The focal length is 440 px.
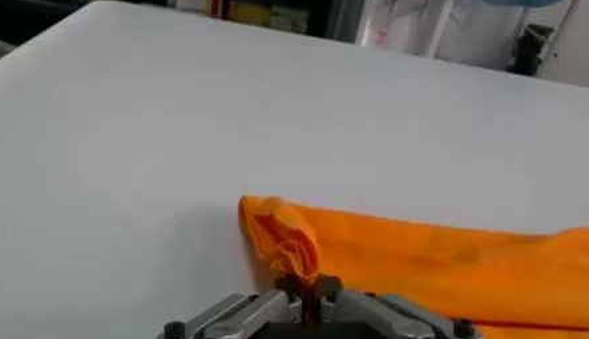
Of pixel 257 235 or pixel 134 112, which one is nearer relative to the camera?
pixel 257 235

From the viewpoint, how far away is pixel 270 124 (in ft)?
1.284

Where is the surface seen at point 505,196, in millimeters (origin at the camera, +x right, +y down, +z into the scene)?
(173, 22, 363)

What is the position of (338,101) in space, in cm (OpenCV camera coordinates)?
(4.5, -7.0, 45.6)

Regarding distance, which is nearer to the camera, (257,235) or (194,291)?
(194,291)

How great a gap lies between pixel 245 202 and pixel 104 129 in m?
0.140

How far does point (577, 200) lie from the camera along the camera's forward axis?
0.379m

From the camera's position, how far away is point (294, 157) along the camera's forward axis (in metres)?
0.352

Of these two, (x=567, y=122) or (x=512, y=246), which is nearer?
(x=512, y=246)

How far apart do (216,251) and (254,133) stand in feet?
0.473

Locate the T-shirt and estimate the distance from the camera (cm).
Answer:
(492, 269), 28.5 cm

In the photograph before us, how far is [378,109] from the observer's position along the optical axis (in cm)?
45.9

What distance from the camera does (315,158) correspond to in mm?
356

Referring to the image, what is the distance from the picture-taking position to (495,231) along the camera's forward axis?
0.307 m

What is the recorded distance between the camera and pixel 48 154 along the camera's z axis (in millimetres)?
295

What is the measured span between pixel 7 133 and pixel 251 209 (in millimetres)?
190

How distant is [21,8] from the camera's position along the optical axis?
152.1 centimetres

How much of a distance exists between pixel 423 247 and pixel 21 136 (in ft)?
0.951
